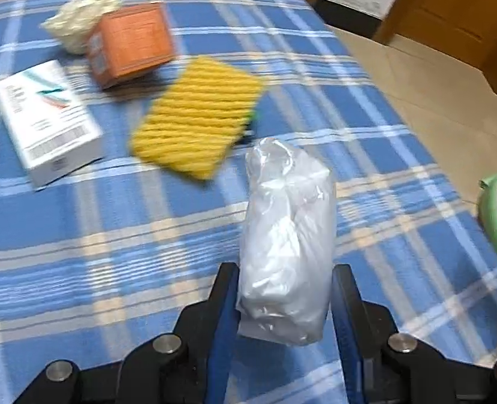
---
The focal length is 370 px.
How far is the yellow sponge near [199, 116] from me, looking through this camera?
about 22.3 cm
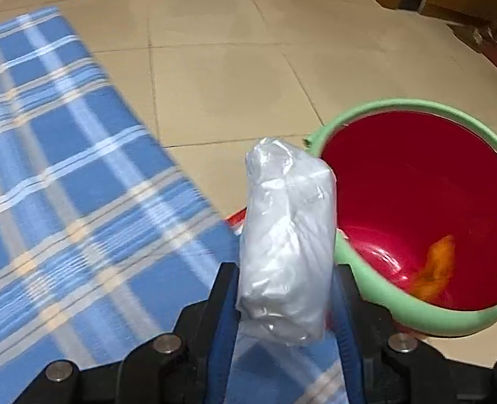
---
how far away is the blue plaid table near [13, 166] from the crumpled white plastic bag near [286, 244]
about 20.4 cm
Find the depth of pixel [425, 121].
about 36.2 cm
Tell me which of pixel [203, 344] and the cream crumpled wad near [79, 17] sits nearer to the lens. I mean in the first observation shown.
pixel [203, 344]
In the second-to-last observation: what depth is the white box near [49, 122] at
about 19.4 cm
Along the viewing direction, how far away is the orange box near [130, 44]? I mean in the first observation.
about 21.5 cm
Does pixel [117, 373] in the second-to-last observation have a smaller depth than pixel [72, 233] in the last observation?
yes
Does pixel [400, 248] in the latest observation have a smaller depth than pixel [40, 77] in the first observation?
no
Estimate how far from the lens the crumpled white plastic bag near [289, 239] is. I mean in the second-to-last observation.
about 11.6 cm
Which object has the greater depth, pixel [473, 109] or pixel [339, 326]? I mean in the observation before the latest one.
pixel [473, 109]
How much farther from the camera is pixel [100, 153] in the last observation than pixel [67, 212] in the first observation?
4.6 cm
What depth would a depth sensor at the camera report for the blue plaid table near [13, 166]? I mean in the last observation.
about 21.6 cm
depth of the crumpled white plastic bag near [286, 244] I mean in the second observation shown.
about 11.5 cm
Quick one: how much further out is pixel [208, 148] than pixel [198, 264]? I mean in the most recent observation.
about 79.6 cm
